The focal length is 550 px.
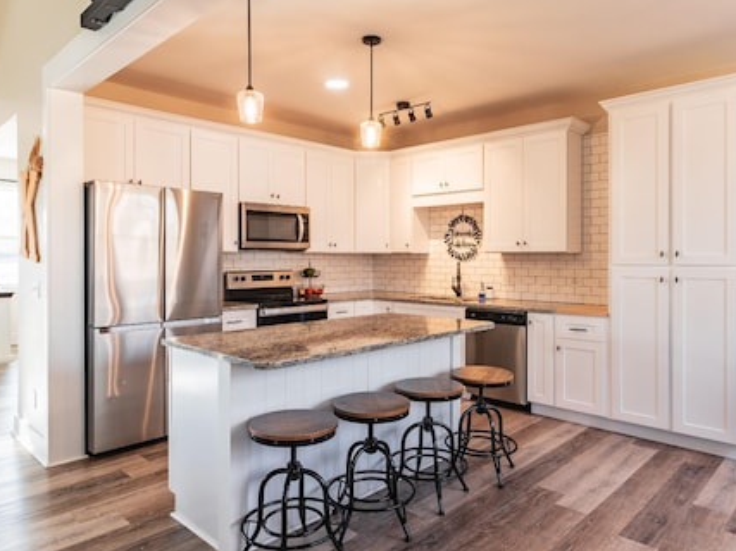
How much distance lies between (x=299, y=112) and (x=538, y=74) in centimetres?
230

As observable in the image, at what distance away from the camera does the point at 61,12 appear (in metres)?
3.24

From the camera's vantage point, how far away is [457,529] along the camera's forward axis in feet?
8.37

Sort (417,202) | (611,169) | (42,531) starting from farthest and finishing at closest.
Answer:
1. (417,202)
2. (611,169)
3. (42,531)

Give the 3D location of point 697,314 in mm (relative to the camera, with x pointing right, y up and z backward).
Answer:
(2149, -253, -3480)

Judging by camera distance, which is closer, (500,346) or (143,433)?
(143,433)

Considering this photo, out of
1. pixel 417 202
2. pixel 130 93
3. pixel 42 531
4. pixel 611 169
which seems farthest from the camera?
pixel 417 202

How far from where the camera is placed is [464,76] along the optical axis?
4.14m

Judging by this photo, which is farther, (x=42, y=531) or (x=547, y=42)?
(x=547, y=42)

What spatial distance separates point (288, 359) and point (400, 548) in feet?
3.31

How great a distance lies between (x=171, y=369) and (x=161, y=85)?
277cm

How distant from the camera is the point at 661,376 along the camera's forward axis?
3.65 meters

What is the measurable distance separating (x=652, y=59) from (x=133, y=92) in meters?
4.01

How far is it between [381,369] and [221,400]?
977 millimetres

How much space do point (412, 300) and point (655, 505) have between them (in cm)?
282

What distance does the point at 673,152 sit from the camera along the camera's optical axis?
11.6ft

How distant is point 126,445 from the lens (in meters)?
3.67

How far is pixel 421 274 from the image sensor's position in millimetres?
5921

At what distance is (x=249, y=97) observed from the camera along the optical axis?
274cm

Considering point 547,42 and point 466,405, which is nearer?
point 547,42

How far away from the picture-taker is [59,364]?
347 cm

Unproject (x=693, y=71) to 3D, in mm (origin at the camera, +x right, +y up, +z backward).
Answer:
(2388, 1496, -3895)

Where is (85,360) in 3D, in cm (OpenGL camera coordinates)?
(-180, -54, -358)
